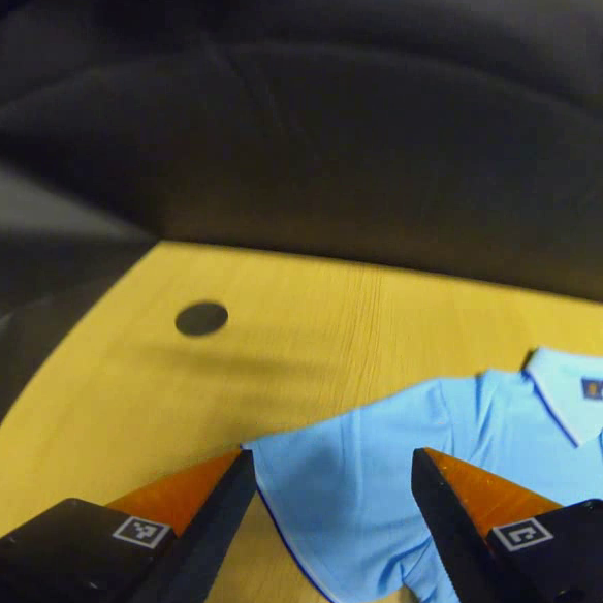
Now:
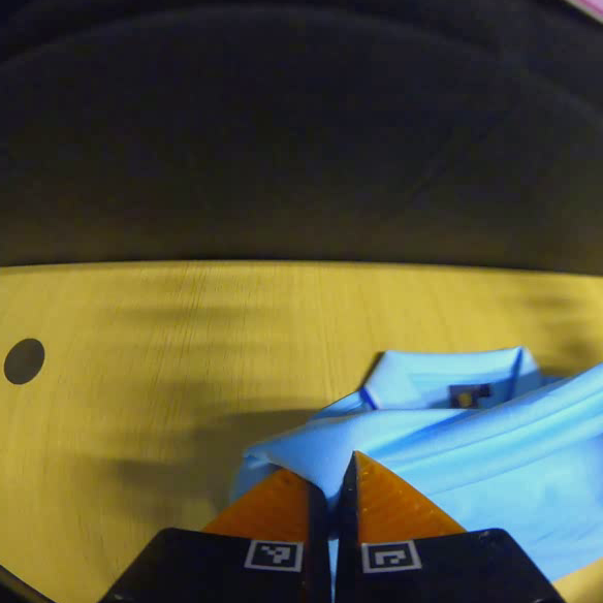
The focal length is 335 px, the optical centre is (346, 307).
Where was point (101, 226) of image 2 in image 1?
[318, 213]
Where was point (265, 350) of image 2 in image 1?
[445, 338]
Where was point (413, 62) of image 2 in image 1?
[582, 135]
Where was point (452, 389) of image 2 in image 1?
[583, 382]
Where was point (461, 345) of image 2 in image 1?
[583, 354]
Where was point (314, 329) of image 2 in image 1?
[480, 329]
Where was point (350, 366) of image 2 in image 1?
[510, 357]
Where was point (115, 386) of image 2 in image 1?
[305, 350]
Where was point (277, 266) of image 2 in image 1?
[443, 280]
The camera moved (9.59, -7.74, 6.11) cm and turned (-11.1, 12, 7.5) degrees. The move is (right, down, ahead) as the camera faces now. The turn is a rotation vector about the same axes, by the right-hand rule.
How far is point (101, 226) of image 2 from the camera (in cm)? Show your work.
Match in image 1: (318, 213)
Lens distortion: too large to triangulate
Depth by eye ≈ 21.4 cm
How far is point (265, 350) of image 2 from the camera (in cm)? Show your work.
Match in image 1: (445, 338)
Lens distortion: too large to triangulate
Depth by eye ≈ 27.1 cm
